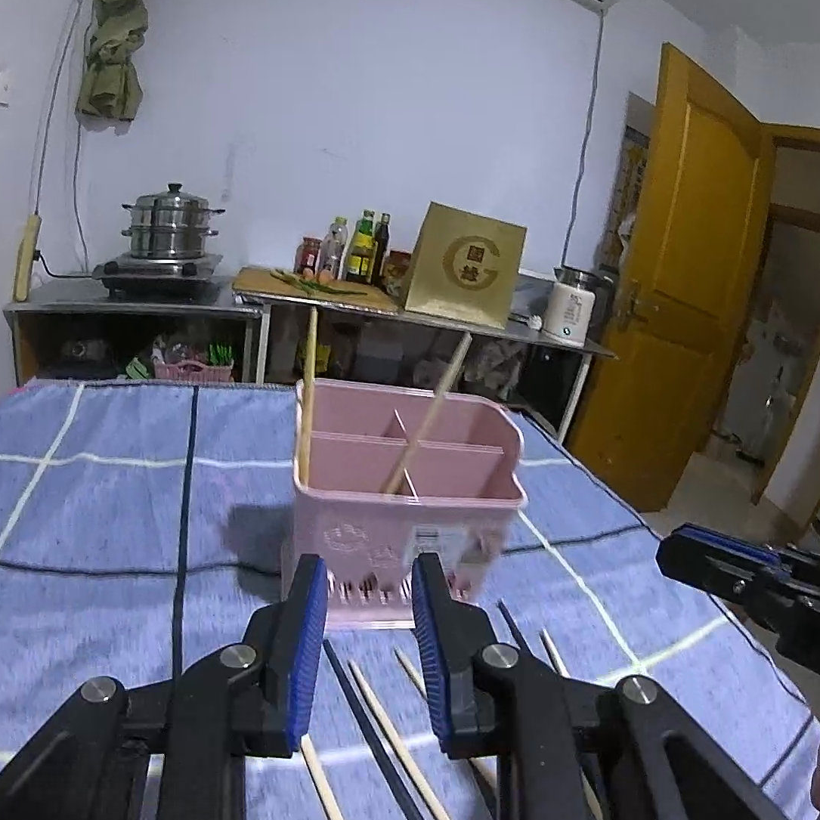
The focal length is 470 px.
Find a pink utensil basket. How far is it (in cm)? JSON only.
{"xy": [363, 537], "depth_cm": 27.3}
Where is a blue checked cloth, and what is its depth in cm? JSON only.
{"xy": [32, 578], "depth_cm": 26.4}
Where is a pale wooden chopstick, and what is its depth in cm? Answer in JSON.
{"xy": [313, 762], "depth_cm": 20.9}
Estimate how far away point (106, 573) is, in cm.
29.1
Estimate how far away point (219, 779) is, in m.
0.05
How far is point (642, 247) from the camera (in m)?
1.29
